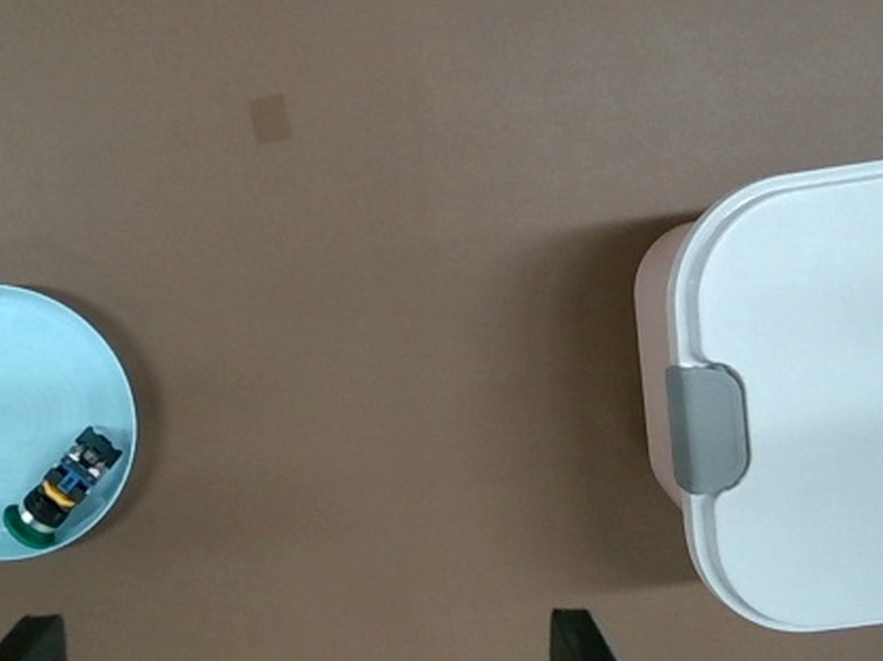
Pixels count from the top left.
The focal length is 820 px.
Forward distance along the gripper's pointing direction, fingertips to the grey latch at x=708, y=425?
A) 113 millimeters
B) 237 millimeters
B

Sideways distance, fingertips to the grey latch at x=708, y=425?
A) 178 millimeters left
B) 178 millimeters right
B

